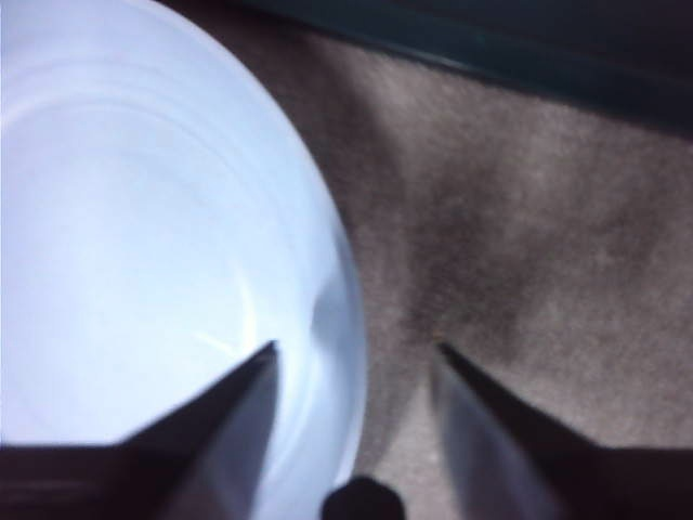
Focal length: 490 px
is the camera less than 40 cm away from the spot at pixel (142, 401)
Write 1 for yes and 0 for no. 1
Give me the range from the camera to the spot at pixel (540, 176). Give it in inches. 5.0 in
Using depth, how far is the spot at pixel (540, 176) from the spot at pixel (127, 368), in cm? 14.1 cm
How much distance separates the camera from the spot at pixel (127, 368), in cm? 16.2 cm
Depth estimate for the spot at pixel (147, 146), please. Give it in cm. 14.9 cm
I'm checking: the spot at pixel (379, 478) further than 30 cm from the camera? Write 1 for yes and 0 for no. 0
